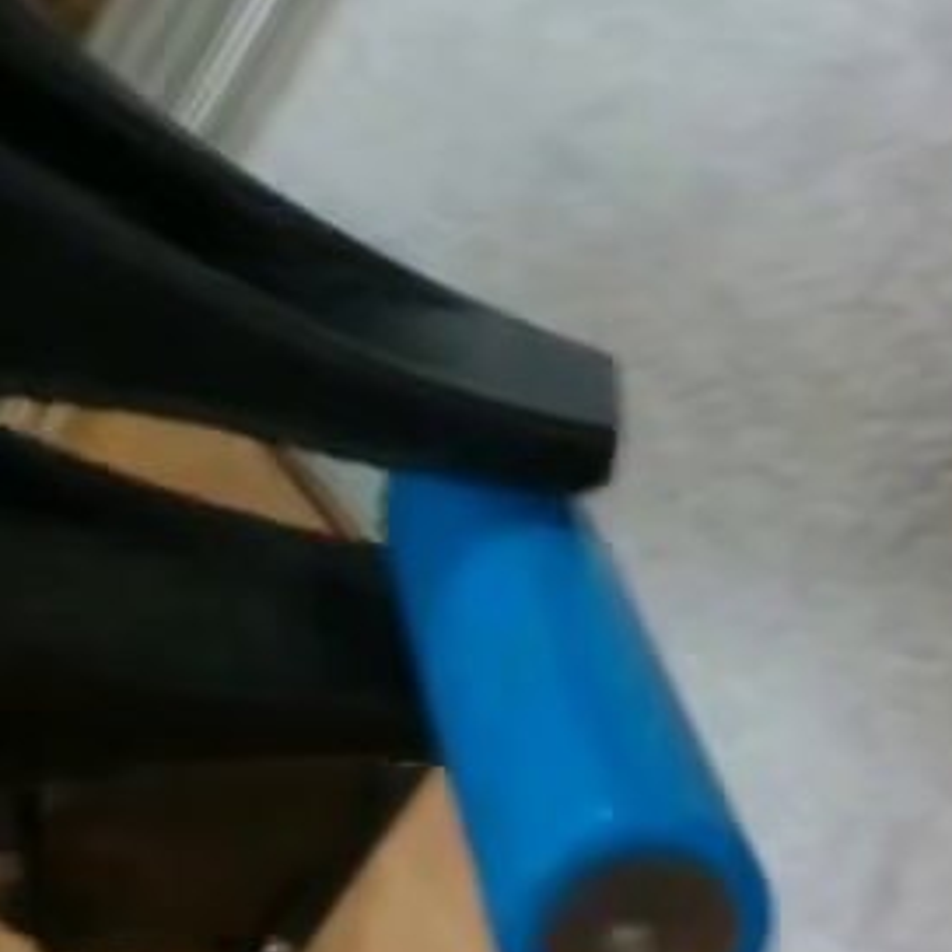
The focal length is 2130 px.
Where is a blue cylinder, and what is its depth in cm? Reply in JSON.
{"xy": [624, 890], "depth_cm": 13.8}
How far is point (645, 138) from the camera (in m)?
0.540
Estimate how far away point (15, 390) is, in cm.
16.6
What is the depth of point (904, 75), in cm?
48.6
